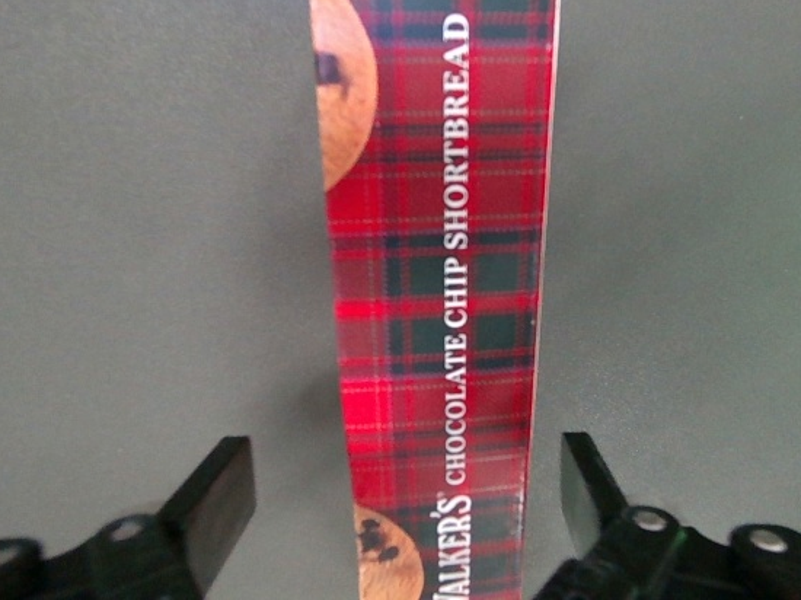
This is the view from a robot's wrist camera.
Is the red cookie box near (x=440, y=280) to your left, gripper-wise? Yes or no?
No
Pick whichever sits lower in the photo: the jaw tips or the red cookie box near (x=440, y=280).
In the photo, the jaw tips appear lower than the red cookie box near (x=440, y=280).
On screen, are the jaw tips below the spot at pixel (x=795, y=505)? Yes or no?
No.
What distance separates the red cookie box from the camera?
10.7 cm from the camera.
